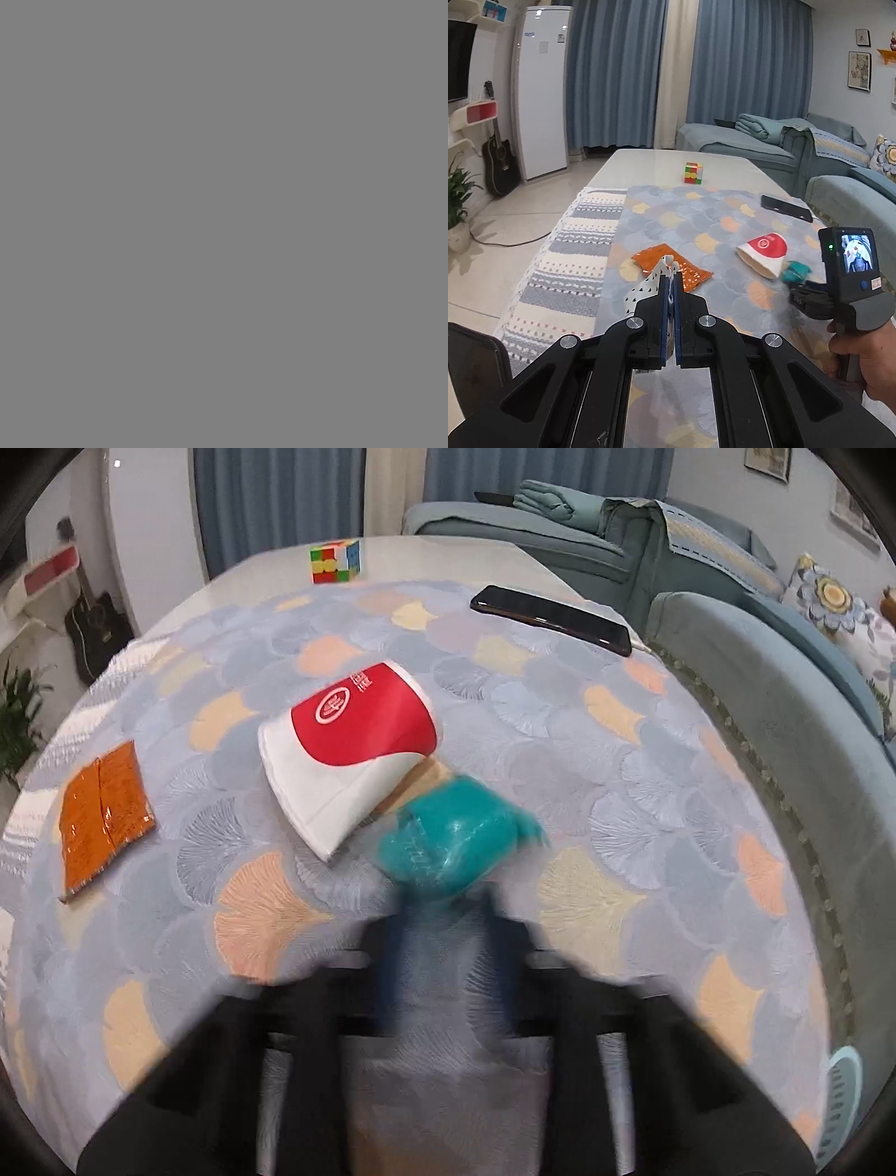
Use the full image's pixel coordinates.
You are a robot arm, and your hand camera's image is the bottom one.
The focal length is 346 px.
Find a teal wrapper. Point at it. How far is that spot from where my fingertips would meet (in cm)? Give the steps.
Where the fingertips would meet: pixel (450, 906), depth ~ 12.9 cm
Teal wrapper: pixel (454, 835), depth ~ 11.7 cm
Ahead = object depth - fingertip depth = 11.7 - 12.9 = -1.2 cm
Right of the fingertips ~ 0.1 cm
Down from the fingertips ~ -2.9 cm
Straight-line distance = sqrt(ahead**2 + right**2 + down**2) = sqrt((-1.2)**2 + 0.1**2 + (-2.9)**2) = 3.1 cm
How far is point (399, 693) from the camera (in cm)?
13.6
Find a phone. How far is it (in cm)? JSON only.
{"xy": [552, 619], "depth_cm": 28.6}
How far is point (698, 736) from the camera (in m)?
0.209
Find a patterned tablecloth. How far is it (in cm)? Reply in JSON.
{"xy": [644, 795], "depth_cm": 16.9}
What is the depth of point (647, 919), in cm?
12.7
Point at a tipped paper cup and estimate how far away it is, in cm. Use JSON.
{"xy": [354, 751], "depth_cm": 13.3}
